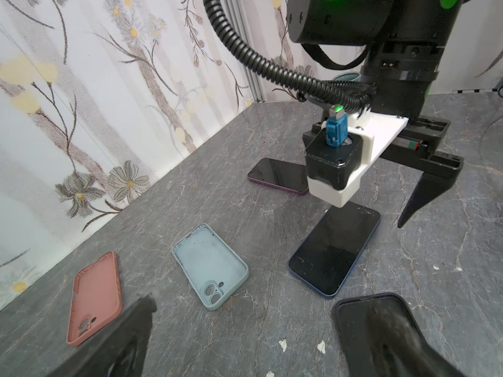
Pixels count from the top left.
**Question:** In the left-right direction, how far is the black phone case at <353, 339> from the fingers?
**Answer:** 100 millimeters right.

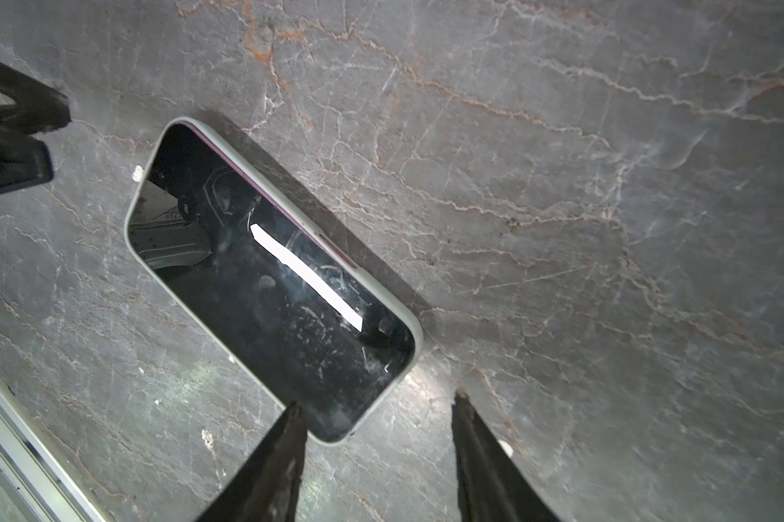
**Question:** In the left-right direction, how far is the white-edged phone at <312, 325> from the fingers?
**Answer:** 27 millimeters left.

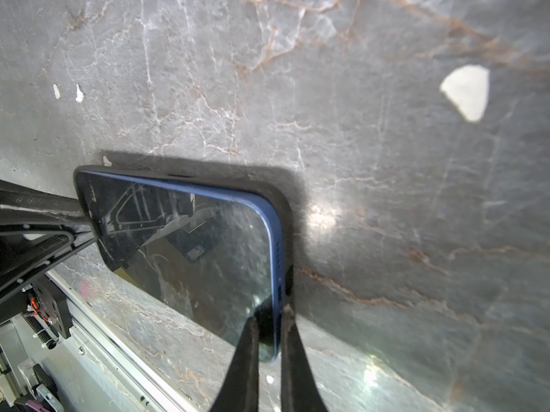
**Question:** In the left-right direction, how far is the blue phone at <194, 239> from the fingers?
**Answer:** 31 millimeters left.

